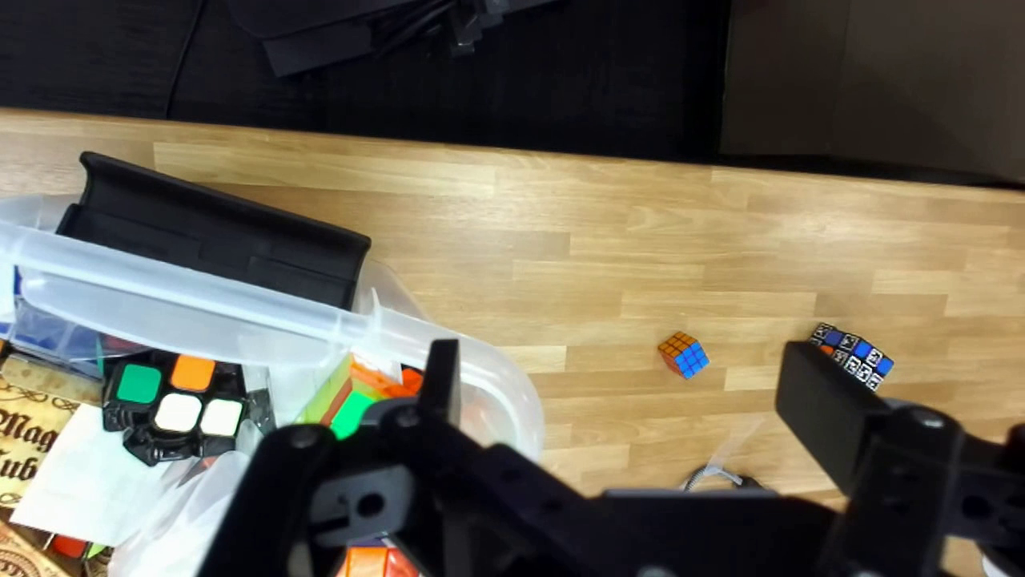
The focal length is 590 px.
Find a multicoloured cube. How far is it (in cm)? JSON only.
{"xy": [681, 351], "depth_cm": 56.7}
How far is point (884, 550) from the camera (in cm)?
7.4
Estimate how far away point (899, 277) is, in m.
0.66
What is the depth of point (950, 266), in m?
0.68
